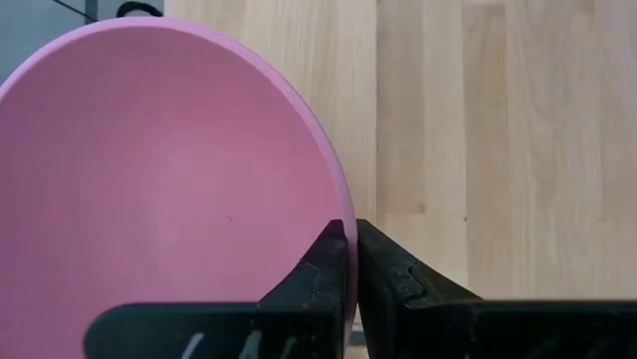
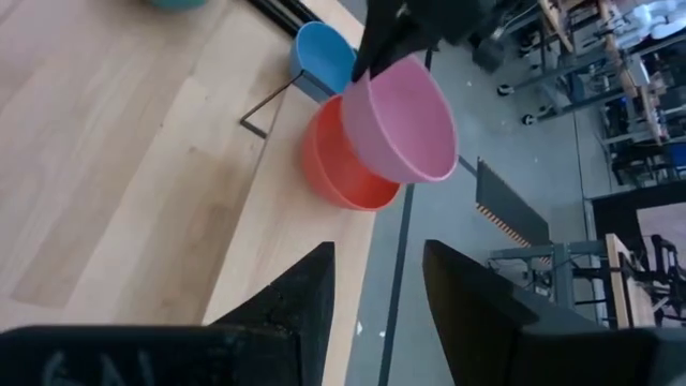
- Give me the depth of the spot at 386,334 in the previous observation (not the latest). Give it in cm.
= 7.0
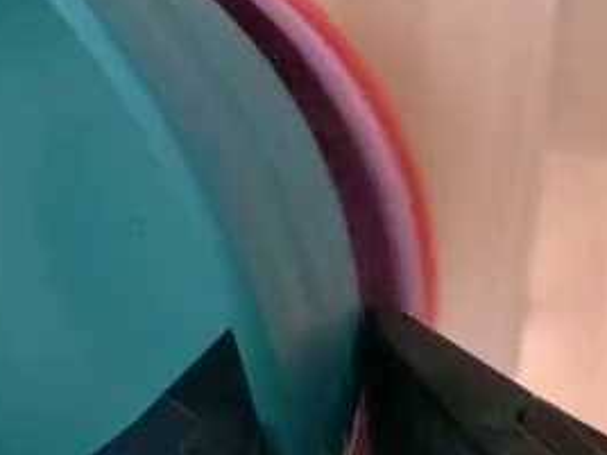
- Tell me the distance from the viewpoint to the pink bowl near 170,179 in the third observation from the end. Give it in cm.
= 15.1
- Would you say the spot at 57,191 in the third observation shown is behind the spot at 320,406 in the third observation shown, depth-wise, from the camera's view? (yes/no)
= yes
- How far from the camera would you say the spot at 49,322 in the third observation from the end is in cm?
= 13.8
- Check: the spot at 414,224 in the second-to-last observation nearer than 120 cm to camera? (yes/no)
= no
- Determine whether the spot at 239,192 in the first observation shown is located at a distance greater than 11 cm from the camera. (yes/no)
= yes
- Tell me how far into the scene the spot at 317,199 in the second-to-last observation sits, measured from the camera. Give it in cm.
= 45.5
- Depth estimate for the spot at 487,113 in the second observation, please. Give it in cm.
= 315.2
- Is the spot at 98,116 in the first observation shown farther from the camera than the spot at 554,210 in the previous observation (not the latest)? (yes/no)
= no
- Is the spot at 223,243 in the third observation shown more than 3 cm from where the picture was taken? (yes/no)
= yes
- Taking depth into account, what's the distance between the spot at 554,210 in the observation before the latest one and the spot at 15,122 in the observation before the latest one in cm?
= 428.5
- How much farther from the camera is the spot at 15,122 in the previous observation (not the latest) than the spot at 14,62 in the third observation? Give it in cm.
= 24.0
